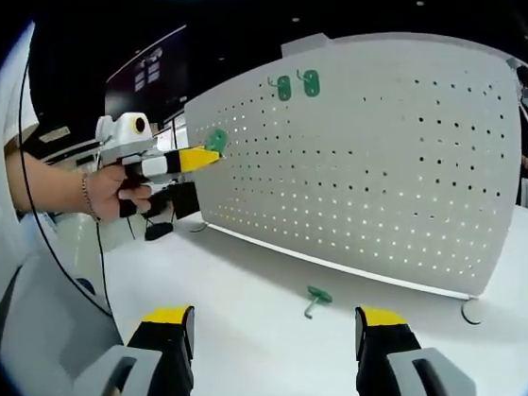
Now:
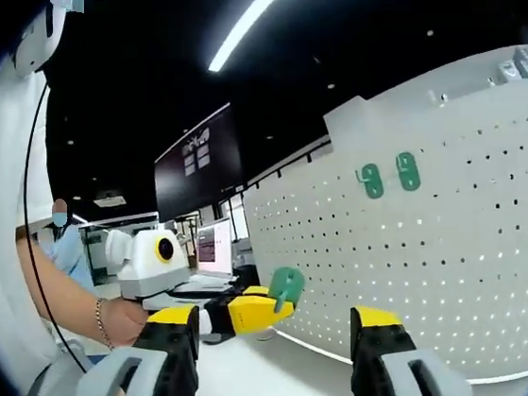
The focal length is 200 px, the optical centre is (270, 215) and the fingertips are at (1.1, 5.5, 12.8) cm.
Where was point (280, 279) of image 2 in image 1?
[212, 138]
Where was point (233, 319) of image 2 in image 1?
[181, 160]
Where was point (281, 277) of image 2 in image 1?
[213, 136]
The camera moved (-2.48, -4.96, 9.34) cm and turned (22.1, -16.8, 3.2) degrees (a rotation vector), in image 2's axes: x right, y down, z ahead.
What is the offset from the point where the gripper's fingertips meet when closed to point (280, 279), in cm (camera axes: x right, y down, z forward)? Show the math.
Match in image 1: (212, 138)
Lens distortion: too large to triangulate
Depth ≈ 15.0 cm
Right of the camera ≈ 0.7 cm
Down from the camera ≈ 5.0 cm
Offset = (right, down, depth) − fingertips = (0.7, 5.0, 15.0) − (1.1, 5.5, 12.8) = (-0.4, -0.5, 2.2) cm
Is that point where the fingertips would close? no
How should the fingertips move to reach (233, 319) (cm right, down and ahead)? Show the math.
Match in image 1: (181, 160)
Lens distortion: too large to triangulate
Depth ≈ 13.3 cm
Right of the camera ≈ -2.8 cm
Down from the camera ≈ 7.8 cm
Offset = (right, down, depth) − fingertips = (-2.8, 7.8, 13.3) − (1.1, 5.5, 12.8) = (-3.9, 2.3, 0.5) cm
Is that point where the fingertips would close? no
